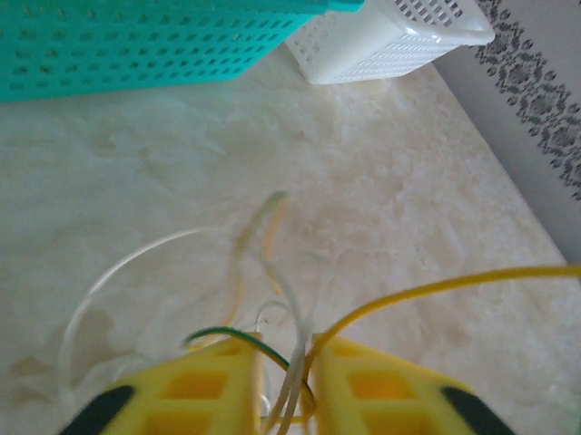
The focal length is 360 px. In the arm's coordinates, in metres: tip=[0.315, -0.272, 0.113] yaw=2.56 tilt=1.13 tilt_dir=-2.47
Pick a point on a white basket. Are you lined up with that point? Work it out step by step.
White basket: pixel (382, 41)
Going straight down, the gripper lands at: (167, 391)
Offset right in the image ≈ 0.085 m
Offset up in the image ≈ 0.233 m
Image right, in the arm's axes = (cos(yaw), sin(yaw)) = (cos(2.56), sin(2.56)) = (-0.836, 0.549)
Image up, in the arm's axes = (-sin(yaw), cos(yaw)) = (-0.549, -0.836)
Move = offset right × image right + offset up × image up = 0.085 × (-0.836, 0.549) + 0.233 × (-0.549, -0.836) = (-0.199, -0.148) m
Target = tip + move = (0.315, -0.272) + (-0.199, -0.148) = (0.116, -0.420) m
Distance to move = √((-0.199)² + (-0.148)²) = 0.248 m
Lined up (within 0.02 m)? 0.248 ≥ 0.02, so no
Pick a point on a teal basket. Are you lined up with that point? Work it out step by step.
Teal basket: pixel (64, 47)
Going straight down, the gripper lands at: (167, 391)
Offset right in the image ≈ -0.085 m
Offset up in the image ≈ 0.119 m
Image right, in the arm's axes = (cos(yaw), sin(yaw)) = (cos(2.56), sin(2.56)) = (-0.836, 0.549)
Image up, in the arm's axes = (-sin(yaw), cos(yaw)) = (-0.549, -0.836)
Move = offset right × image right + offset up × image up = -0.085 × (-0.836, 0.549) + 0.119 × (-0.549, -0.836) = (0.006, -0.146) m
Target = tip + move = (0.315, -0.272) + (0.006, -0.146) = (0.321, -0.418) m
Distance to move = √(0.006² + (-0.146)²) = 0.146 m
Lined up (within 0.02 m)? 0.146 ≥ 0.02, so no
